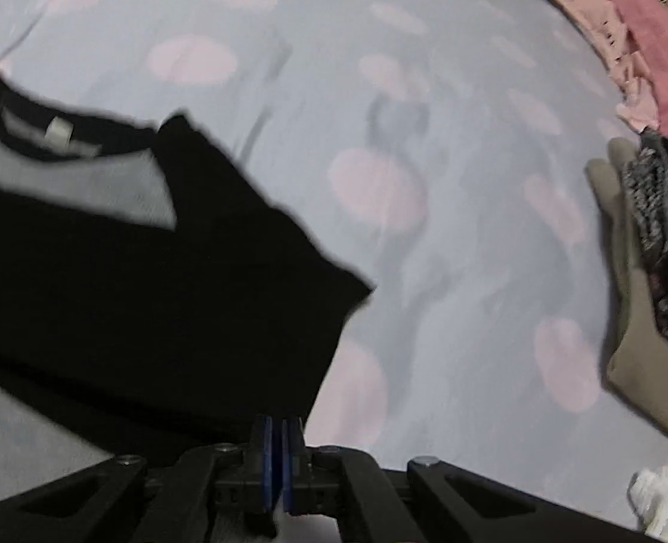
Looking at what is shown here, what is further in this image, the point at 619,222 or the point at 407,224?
the point at 619,222

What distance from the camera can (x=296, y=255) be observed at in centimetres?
23.9

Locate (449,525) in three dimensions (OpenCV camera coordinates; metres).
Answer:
(0.021, 0.042, 0.066)

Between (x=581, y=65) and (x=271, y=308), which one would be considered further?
(x=581, y=65)

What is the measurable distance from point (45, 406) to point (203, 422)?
0.246ft

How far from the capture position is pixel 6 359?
16.7 cm

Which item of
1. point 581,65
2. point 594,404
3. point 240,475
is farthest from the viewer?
point 581,65

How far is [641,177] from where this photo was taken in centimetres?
31.1

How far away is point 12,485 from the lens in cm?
14.4

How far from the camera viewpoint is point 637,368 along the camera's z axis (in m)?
0.257

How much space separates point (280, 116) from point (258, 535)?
10.42 inches

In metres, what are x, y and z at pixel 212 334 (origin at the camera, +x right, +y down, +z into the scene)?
(-0.056, 0.029, 0.203)

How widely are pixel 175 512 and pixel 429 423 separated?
0.184 metres

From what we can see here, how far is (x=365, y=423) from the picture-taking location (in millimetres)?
215

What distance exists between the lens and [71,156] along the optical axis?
0.232 m

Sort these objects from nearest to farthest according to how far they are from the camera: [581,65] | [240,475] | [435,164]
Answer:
[240,475] < [435,164] < [581,65]

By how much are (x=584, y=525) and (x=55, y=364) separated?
20.5 cm

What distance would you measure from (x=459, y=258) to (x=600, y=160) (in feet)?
0.841

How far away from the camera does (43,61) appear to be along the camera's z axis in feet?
0.910

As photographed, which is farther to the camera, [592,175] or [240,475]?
[592,175]

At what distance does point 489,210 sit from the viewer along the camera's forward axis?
32.5cm

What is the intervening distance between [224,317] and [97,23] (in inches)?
12.24

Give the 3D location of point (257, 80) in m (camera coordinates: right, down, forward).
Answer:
(-0.054, -0.149, 0.324)
